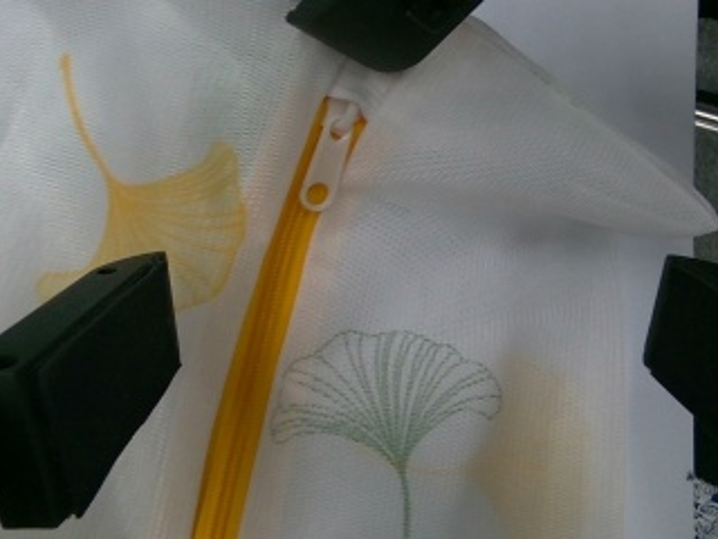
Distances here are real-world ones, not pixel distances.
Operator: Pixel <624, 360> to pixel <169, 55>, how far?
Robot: My estimate is 16.6cm.
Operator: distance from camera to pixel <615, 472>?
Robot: 12.5cm.
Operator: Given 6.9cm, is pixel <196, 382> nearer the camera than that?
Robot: no
